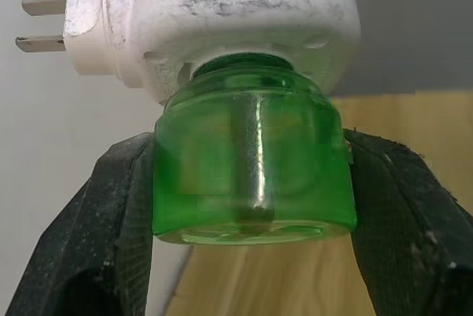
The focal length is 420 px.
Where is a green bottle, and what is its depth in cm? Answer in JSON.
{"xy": [251, 163], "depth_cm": 7.7}
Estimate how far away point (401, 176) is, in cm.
7.2
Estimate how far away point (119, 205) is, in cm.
6.8
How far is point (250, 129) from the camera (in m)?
0.079
